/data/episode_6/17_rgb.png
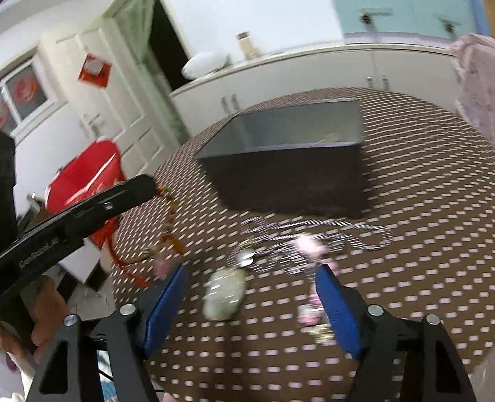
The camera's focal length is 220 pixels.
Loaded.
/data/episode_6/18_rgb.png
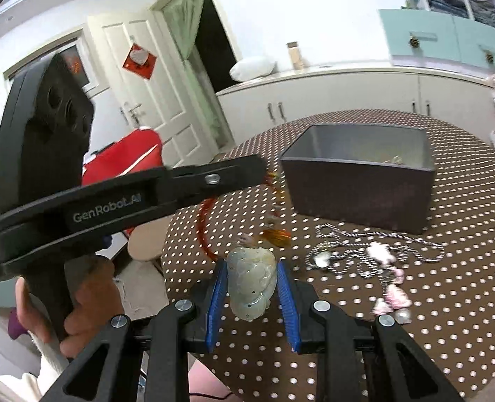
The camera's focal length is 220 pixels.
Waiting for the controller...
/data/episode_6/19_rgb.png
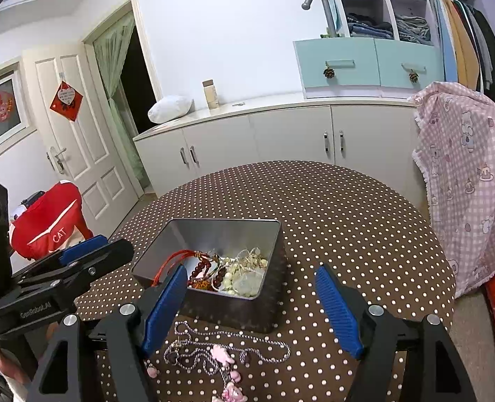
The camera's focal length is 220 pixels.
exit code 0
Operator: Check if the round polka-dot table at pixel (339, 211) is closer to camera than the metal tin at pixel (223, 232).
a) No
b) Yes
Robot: a
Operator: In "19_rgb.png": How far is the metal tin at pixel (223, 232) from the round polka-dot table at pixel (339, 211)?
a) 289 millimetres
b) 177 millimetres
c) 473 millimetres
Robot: b
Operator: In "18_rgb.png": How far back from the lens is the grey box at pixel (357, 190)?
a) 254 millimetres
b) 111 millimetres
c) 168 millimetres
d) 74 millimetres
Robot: c
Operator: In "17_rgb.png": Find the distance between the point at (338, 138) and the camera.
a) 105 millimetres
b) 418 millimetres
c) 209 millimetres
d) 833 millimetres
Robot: c
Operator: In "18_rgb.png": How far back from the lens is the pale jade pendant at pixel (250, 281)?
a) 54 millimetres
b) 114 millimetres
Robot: b
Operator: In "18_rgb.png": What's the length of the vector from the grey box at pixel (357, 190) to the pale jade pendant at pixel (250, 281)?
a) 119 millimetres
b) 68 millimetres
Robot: a
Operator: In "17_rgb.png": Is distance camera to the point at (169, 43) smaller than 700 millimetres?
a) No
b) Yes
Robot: a
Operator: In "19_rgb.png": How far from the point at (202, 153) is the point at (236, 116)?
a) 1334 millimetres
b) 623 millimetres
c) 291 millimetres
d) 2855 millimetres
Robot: c
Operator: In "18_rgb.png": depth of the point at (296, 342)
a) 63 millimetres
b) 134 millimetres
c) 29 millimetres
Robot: a
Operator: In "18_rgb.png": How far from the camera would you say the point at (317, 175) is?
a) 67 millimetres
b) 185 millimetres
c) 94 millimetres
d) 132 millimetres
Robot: b
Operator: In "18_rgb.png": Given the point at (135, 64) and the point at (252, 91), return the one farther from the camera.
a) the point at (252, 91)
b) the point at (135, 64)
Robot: b
